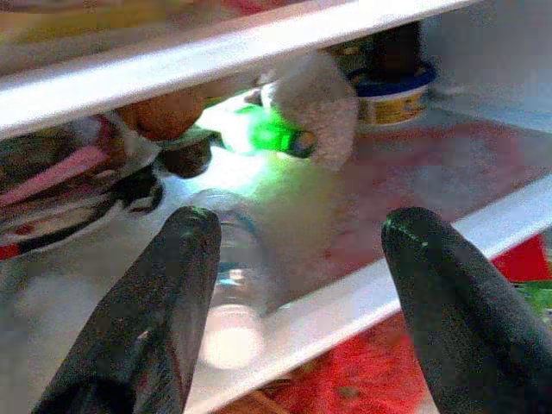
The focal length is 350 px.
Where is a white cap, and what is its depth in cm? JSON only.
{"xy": [233, 335], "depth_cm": 17.3}
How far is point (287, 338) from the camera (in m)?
0.197
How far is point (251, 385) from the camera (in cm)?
17.9
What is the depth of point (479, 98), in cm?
41.0
